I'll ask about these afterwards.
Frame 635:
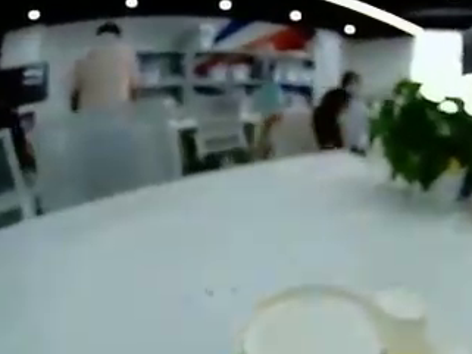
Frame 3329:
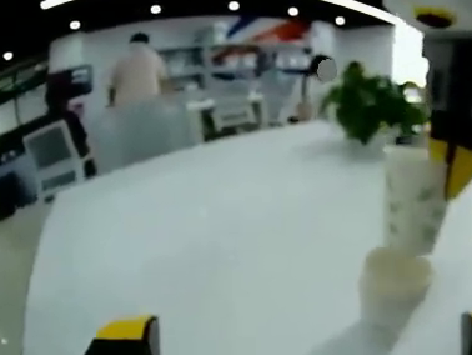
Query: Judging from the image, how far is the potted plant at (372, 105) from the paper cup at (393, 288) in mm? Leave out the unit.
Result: 635
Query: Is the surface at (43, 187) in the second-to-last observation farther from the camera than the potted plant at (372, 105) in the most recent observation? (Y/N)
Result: Y
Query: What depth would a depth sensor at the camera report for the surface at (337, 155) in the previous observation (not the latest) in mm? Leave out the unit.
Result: 1244
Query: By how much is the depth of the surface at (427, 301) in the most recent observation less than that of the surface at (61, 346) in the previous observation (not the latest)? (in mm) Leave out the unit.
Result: 49
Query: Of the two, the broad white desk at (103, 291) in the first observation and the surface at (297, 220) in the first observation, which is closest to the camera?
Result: broad white desk at (103, 291) in the first observation
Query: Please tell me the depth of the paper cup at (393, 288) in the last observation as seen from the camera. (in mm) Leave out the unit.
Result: 191
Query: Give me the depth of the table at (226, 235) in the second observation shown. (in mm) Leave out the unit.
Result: 497
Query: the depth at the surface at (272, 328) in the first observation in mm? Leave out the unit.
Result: 101
